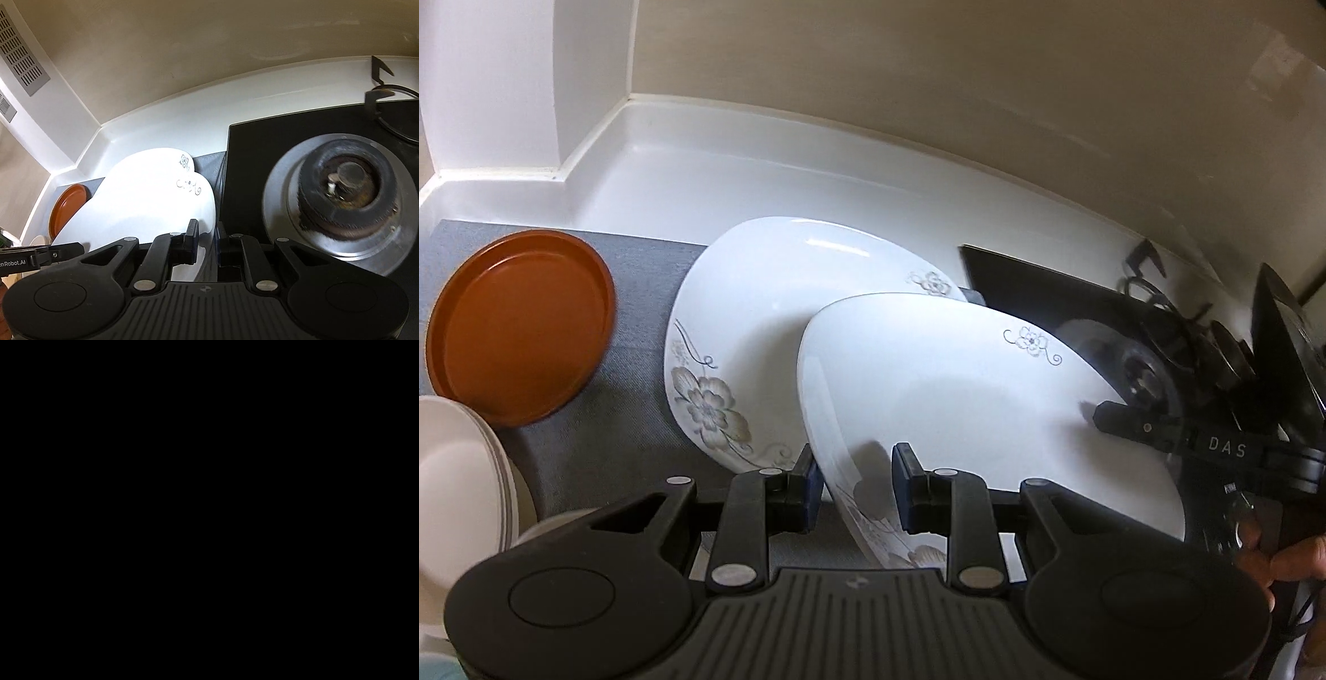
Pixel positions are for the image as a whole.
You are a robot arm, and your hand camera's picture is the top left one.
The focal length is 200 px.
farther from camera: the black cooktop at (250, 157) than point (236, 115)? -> no
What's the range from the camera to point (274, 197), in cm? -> 24.0cm
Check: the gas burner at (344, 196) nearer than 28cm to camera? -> yes
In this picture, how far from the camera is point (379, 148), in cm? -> 21.2cm
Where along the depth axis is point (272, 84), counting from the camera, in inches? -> 14.5in
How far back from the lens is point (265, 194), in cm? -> 24.9cm
